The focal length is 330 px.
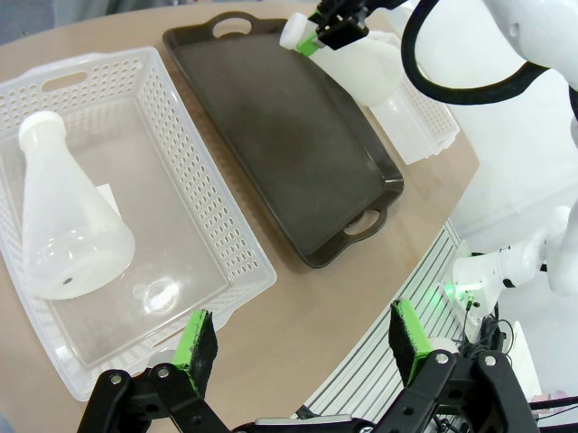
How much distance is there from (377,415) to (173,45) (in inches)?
29.87

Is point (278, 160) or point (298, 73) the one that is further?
point (298, 73)

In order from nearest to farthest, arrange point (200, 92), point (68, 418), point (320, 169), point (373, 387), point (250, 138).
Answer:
point (68, 418) < point (200, 92) < point (250, 138) < point (320, 169) < point (373, 387)

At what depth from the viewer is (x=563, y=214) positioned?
0.634m

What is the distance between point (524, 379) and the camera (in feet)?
3.016

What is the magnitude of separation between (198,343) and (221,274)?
248 millimetres

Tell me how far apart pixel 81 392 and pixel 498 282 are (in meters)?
0.925

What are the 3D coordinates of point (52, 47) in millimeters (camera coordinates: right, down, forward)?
(-308, -227, 303)

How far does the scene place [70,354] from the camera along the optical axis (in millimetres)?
239

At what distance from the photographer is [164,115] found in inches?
12.76

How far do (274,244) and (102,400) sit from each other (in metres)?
0.333

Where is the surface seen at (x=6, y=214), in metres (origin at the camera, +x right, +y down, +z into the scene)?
(-0.272, -0.007, 0.231)

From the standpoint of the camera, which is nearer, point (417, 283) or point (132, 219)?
point (132, 219)

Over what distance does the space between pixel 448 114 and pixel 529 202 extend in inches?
39.82

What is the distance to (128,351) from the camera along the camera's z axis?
273 millimetres

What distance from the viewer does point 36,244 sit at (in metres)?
0.193

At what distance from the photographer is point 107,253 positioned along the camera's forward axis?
0.226 meters

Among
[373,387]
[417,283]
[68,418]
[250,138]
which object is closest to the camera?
[68,418]

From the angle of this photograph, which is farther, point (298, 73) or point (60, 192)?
point (298, 73)

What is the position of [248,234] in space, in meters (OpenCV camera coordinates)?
(-0.037, 0.012, 0.306)

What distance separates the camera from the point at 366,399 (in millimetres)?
575

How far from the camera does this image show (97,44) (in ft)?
1.119

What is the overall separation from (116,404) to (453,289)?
932 millimetres
